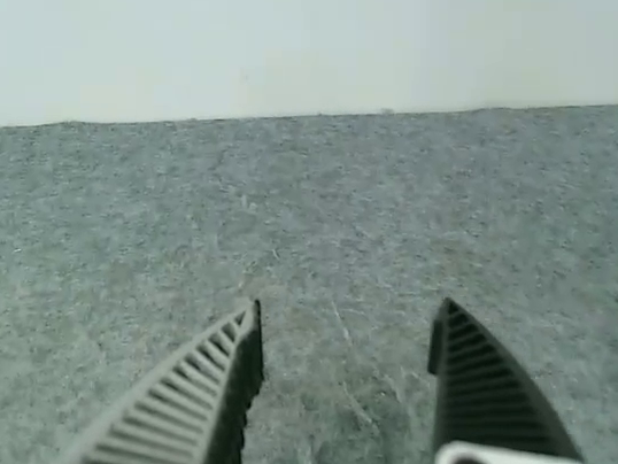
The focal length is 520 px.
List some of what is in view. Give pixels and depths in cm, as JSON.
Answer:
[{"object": "white wall", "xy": [319, 24], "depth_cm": 44.8}]

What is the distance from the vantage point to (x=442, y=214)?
0.379m

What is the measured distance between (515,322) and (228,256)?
0.190 meters

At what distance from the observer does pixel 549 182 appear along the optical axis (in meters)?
0.404

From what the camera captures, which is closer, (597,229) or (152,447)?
(152,447)

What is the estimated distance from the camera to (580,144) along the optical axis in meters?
0.432

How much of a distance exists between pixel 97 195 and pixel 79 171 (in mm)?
31

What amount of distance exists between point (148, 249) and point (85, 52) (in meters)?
0.214

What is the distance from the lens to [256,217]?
0.370 m

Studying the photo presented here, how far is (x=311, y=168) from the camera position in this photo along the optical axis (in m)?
0.403

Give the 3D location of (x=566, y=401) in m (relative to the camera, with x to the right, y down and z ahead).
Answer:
(0.147, 0.097, 0.294)

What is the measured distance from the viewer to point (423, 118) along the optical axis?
0.448 metres

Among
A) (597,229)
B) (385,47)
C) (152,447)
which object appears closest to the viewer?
(152,447)

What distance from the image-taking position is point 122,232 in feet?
1.172

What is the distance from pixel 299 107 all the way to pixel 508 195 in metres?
0.214

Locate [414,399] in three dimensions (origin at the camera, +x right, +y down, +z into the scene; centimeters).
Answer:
(5.9, 9.4, 29.2)

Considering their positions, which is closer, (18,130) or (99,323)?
(99,323)

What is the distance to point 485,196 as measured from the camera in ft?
1.285
